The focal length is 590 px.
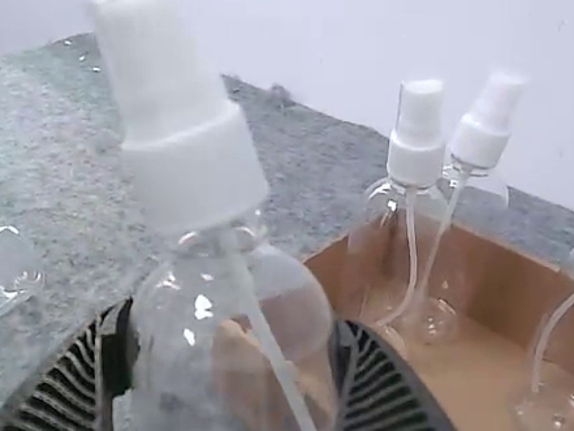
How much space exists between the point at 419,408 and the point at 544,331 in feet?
0.712

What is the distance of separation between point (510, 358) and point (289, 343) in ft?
0.804

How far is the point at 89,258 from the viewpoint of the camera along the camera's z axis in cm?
35.5

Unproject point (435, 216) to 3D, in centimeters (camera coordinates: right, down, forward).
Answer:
(6.6, 0.1, 26.8)

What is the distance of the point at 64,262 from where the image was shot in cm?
34.9

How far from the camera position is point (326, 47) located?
0.570m

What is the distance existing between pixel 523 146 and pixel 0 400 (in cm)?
41.4

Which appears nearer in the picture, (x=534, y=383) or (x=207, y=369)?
(x=207, y=369)

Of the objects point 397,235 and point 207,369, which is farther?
point 397,235

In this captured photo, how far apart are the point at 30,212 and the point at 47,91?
22.1cm

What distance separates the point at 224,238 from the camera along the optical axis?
106mm

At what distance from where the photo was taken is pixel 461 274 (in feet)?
1.057

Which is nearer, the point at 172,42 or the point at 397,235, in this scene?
the point at 172,42

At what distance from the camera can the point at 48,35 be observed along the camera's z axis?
0.888m

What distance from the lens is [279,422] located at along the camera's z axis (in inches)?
4.48

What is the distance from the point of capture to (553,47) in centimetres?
44.7

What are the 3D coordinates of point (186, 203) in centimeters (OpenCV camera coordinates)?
(-1.7, -0.2, 9.9)
